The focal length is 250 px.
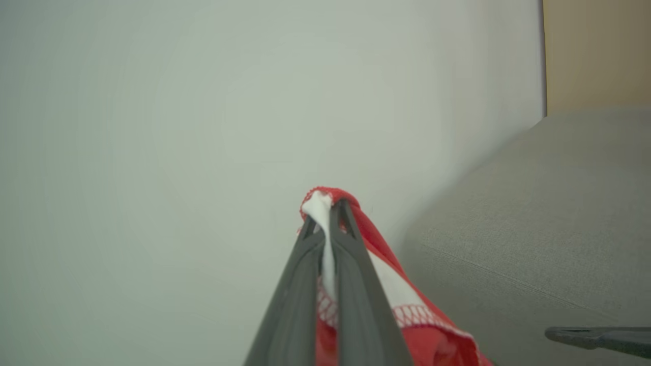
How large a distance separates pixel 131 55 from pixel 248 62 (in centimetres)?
19.8

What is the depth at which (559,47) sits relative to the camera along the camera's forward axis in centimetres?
104.8

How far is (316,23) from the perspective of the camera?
0.551m

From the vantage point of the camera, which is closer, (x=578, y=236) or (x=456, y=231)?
(x=578, y=236)

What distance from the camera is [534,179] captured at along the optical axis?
616mm

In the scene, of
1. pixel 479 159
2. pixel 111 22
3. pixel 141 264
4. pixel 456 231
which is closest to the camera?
pixel 111 22

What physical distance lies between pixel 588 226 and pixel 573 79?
104.1cm

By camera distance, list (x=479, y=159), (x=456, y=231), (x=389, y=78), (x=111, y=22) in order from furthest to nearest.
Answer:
(x=479, y=159) → (x=389, y=78) → (x=456, y=231) → (x=111, y=22)

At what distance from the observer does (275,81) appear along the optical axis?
528 millimetres

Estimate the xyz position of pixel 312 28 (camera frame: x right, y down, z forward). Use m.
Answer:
(-0.033, -0.371, 0.548)

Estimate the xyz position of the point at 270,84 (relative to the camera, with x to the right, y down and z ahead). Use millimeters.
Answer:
(-122, -233, 524)

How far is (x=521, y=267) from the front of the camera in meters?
0.434

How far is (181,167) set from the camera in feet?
1.520

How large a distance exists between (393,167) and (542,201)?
367 millimetres

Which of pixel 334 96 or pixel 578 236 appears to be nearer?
pixel 578 236

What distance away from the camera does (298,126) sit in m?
0.576

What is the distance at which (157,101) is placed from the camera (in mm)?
424

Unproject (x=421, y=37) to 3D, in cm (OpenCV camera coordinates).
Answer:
(28.0, -46.3, 72.2)

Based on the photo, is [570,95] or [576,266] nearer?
[576,266]

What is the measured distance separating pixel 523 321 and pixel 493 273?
0.288 feet

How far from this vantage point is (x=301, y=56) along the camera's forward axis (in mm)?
548

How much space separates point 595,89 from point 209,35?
58.22 inches

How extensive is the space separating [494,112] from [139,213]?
1.237 metres
